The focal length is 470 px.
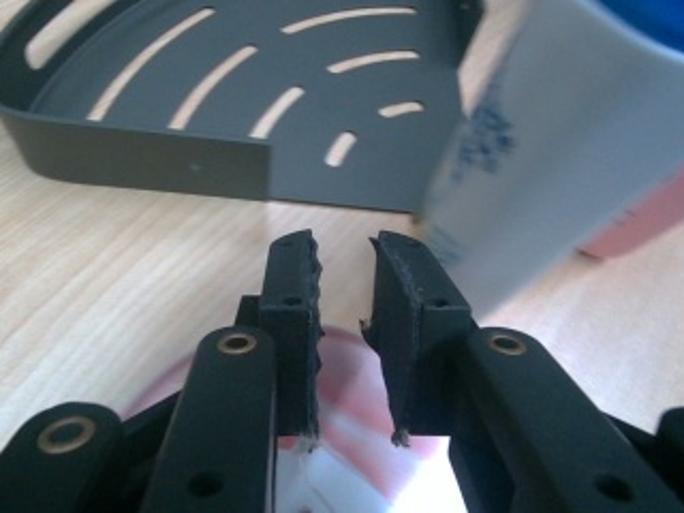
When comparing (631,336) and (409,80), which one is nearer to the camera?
(631,336)

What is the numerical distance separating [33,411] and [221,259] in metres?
0.091

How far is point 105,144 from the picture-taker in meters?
0.182

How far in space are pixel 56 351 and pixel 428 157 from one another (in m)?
0.193

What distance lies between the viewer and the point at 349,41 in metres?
0.276

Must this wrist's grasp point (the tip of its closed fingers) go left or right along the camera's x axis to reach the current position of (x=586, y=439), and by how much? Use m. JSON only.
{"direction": "right", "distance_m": 0.028}

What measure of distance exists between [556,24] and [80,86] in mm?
227

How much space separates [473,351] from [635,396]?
0.567 ft

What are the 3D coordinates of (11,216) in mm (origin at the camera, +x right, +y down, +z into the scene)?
(-146, -18, 192)

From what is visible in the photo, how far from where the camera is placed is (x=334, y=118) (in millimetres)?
247

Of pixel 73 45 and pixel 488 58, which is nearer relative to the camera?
pixel 73 45

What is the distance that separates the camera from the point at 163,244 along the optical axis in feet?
0.653

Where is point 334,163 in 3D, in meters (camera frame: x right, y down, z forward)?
(-0.004, -0.047, 0.233)

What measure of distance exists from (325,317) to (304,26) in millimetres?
183

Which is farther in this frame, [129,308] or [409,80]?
[409,80]

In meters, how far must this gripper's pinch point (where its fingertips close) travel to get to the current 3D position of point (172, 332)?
0.099

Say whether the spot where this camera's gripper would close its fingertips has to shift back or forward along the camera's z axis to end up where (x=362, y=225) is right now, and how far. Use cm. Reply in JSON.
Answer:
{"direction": "forward", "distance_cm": 10.7}

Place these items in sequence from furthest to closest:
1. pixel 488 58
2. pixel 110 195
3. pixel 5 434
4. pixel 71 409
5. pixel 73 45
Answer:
pixel 488 58
pixel 73 45
pixel 110 195
pixel 5 434
pixel 71 409

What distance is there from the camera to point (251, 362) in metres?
0.068

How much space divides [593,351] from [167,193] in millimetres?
203

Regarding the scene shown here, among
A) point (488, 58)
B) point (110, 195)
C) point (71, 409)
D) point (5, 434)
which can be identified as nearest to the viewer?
point (71, 409)

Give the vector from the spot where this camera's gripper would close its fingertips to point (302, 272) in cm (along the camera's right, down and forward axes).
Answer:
(-0.7, -0.4, -2.3)

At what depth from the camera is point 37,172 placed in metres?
0.201

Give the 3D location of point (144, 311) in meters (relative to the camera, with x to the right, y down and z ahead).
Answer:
(-0.081, 0.022, 0.184)

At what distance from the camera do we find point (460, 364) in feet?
0.248

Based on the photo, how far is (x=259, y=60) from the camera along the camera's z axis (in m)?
0.258

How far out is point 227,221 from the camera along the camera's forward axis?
0.210 meters
